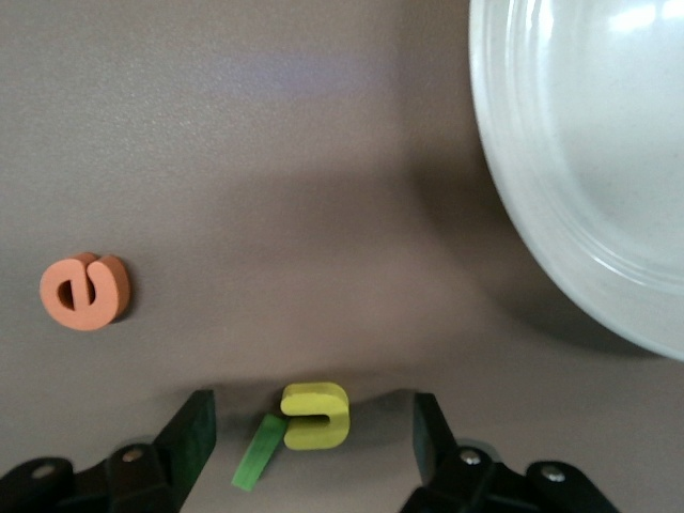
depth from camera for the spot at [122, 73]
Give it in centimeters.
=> Roughly 12.5 cm.
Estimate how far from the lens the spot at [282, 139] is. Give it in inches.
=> 5.1 in or so.
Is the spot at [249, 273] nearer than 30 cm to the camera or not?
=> yes
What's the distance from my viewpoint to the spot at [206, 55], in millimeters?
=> Roughly 124 mm.
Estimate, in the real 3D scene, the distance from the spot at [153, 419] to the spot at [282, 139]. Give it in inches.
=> I get 4.5 in.
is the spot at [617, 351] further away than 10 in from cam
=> no
